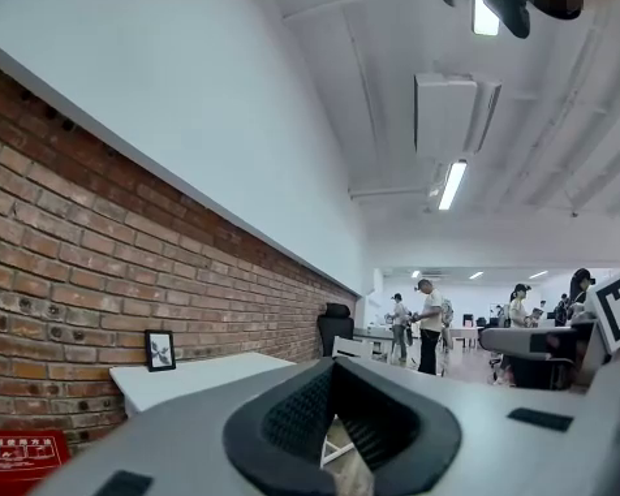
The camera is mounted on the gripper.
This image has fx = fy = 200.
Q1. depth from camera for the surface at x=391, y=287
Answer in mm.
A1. 4705 millimetres or so.

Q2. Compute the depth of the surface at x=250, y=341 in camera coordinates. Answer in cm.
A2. About 109.4 centimetres.

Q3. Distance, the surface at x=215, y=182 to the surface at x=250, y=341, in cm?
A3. About 89.4 centimetres, straight-line.

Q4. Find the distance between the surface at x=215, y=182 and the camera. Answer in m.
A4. 0.757 metres, roughly.

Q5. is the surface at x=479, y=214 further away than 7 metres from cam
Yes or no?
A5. no

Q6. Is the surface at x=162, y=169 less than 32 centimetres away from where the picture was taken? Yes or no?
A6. no

